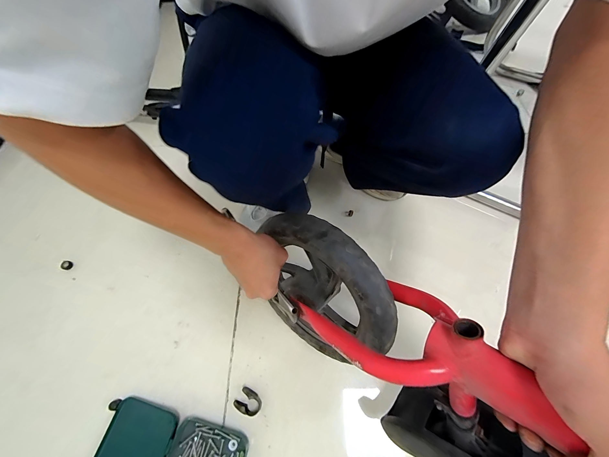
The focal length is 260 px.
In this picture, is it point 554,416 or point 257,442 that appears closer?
point 554,416

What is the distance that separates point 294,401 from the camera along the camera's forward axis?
0.463m

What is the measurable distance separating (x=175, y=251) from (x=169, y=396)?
0.291 m

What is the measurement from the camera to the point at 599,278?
0.607 feet

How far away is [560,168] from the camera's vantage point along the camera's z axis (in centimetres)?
20.4

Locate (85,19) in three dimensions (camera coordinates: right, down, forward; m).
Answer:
(-0.107, -0.102, 0.127)

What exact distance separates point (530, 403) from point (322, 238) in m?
0.231

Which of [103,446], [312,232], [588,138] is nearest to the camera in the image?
[588,138]

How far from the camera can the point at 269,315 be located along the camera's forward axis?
522 millimetres

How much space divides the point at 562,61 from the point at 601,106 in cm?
5.2

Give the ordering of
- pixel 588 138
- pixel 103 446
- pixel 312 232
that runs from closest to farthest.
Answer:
pixel 588 138, pixel 312 232, pixel 103 446

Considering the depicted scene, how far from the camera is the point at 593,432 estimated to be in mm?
165

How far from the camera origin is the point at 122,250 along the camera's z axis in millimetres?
625

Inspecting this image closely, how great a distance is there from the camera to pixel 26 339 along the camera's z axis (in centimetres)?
51.1

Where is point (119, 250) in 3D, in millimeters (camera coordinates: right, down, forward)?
(-442, 54, 623)

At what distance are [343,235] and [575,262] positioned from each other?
0.201m

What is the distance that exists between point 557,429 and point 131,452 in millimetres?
561

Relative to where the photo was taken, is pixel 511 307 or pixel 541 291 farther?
pixel 511 307

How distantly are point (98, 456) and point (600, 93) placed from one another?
759mm

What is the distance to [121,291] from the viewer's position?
561 mm

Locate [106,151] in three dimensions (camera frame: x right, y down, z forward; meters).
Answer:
(-0.153, -0.059, 0.201)

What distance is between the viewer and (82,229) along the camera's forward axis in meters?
0.664
